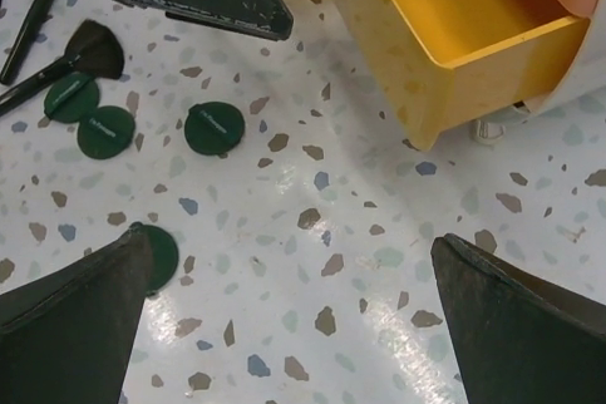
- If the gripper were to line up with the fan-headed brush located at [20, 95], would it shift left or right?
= left
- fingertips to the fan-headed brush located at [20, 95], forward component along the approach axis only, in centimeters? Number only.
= 27.0
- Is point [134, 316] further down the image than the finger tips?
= yes
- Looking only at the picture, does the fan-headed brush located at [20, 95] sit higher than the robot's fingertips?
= yes
